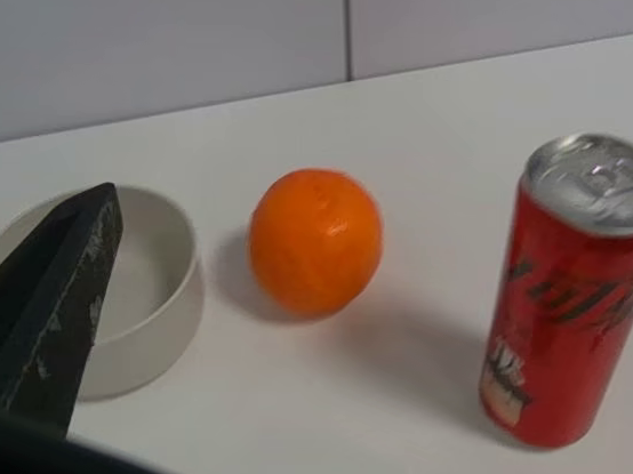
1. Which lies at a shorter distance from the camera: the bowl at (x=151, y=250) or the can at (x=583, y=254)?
The can
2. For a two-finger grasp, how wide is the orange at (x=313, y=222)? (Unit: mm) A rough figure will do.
69 mm
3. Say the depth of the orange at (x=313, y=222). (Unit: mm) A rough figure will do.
370 mm
